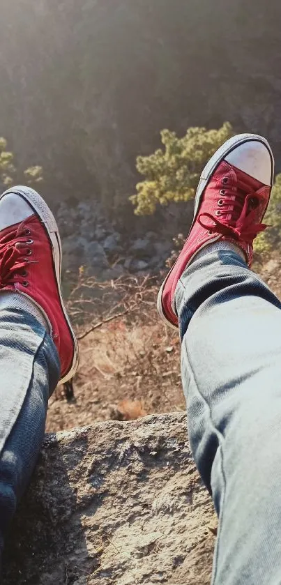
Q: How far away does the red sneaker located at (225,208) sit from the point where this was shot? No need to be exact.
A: approx. 81 centimeters
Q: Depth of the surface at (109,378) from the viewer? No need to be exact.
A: approx. 112 centimeters
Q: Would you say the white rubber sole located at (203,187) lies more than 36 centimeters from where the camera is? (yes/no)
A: yes
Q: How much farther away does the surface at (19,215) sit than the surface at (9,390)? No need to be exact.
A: approx. 28 centimeters
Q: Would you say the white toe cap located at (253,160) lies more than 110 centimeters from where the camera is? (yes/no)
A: no
